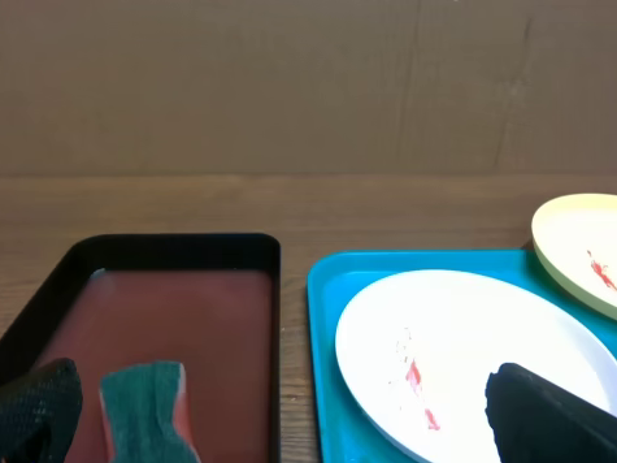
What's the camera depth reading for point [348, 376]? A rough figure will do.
Close to 27 cm.
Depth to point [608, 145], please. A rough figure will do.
Somewhere near 62 cm.
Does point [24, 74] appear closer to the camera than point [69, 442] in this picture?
no
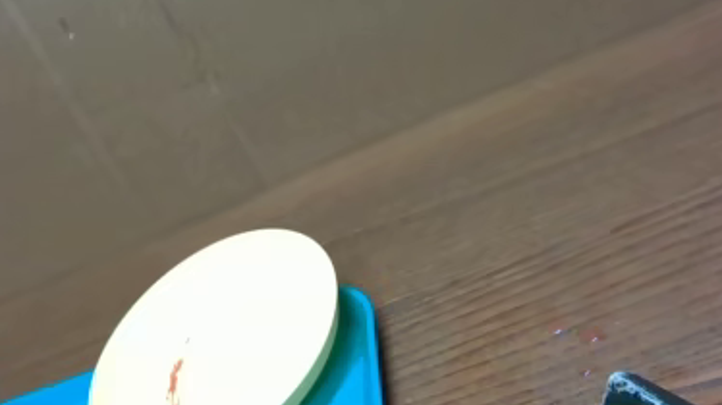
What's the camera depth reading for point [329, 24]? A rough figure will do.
Close to 58 cm.
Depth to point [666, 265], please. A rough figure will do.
Somewhere near 35 cm.
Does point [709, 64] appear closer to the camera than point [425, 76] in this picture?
yes
